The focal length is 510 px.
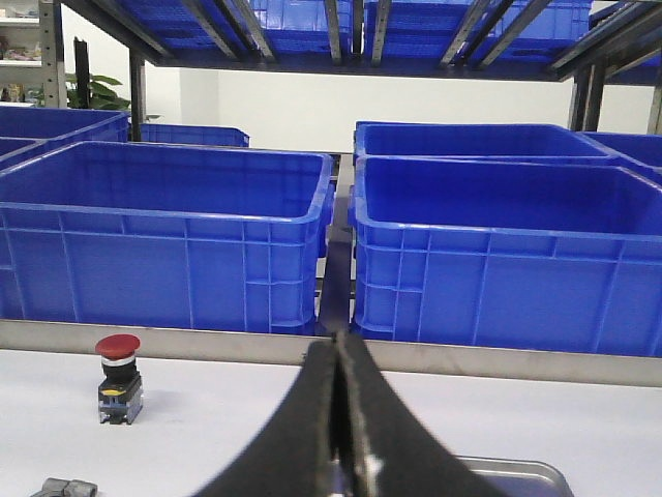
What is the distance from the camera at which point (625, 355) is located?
0.581 metres

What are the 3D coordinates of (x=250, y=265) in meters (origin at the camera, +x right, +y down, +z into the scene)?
(-0.087, 0.032, 0.572)

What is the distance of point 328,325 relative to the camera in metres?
0.614

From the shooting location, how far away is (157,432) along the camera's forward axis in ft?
1.543

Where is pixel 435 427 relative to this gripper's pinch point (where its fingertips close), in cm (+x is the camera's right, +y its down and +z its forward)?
(10.1, 15.2, 37.8)

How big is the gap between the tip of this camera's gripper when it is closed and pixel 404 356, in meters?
0.494

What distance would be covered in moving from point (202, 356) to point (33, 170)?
374mm

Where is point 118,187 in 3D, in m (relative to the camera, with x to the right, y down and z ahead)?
(-0.354, -0.082, 0.867)

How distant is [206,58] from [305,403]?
8.192 feet

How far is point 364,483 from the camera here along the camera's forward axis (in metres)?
0.065

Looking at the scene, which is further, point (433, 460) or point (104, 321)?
point (104, 321)

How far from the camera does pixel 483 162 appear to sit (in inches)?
32.08

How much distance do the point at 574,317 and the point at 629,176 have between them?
0.312 m

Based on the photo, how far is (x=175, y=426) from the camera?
48.0 centimetres

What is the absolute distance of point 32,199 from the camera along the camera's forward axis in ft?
2.369

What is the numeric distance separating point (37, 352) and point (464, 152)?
2.907 feet

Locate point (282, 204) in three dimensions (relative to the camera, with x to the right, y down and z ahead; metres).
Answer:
(-0.076, -0.054, 0.861)

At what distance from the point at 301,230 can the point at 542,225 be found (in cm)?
48.3

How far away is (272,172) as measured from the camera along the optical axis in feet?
2.769

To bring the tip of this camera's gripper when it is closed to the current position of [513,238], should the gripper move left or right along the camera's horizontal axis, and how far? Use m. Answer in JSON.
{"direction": "right", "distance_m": 0.192}

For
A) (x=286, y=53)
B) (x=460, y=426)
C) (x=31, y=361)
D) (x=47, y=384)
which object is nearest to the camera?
(x=460, y=426)

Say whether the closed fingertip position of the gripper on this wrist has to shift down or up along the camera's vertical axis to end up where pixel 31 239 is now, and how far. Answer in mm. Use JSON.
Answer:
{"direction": "up", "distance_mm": 29}

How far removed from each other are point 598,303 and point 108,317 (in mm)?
561

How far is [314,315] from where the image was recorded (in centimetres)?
63.0

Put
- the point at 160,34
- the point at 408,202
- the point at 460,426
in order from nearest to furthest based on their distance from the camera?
the point at 460,426
the point at 408,202
the point at 160,34

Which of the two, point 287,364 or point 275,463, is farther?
point 287,364
